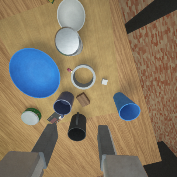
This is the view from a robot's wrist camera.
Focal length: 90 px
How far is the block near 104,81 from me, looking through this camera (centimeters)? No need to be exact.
That's 36 centimeters.

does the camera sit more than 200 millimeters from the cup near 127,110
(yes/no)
Yes.

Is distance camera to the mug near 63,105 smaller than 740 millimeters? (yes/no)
Yes.

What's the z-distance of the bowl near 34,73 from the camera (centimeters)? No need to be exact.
Around 36 centimeters.

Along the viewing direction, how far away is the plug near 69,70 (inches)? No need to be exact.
The plug near 69,70 sits about 14 inches away.

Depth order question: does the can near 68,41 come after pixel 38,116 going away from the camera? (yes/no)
No.

